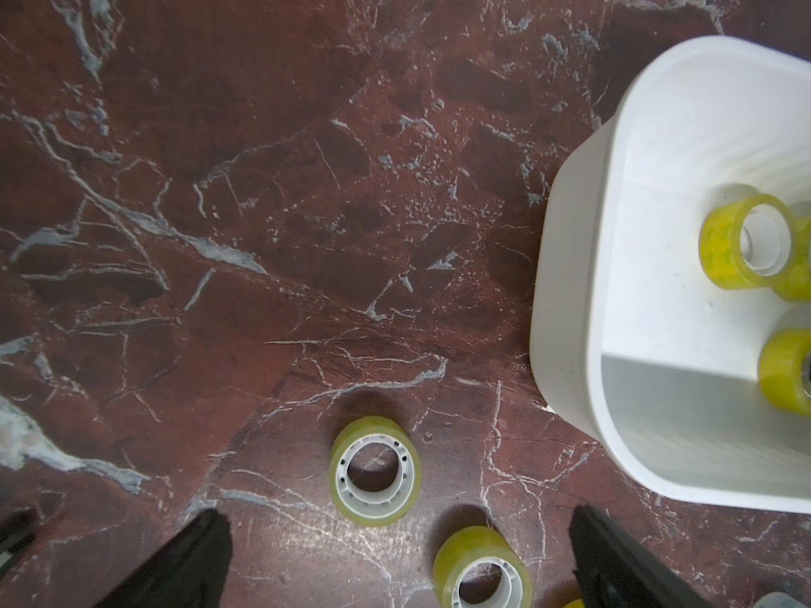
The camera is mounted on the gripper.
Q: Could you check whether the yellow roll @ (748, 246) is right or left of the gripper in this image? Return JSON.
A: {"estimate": "right"}
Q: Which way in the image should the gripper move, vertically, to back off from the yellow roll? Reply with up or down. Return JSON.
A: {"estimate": "down"}
